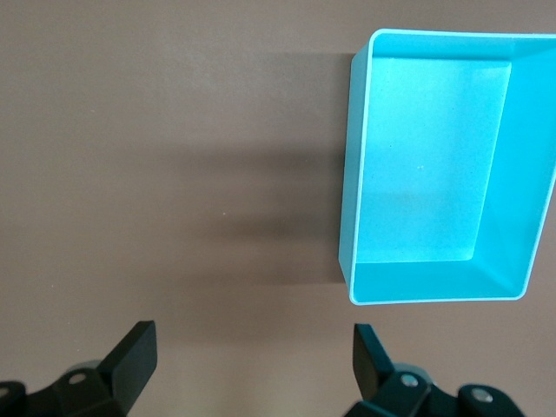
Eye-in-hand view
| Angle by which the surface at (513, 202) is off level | 87 degrees |
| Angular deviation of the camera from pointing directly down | 16 degrees |
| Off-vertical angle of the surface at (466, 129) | 90 degrees |
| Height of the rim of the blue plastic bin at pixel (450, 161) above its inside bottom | 4 inches |
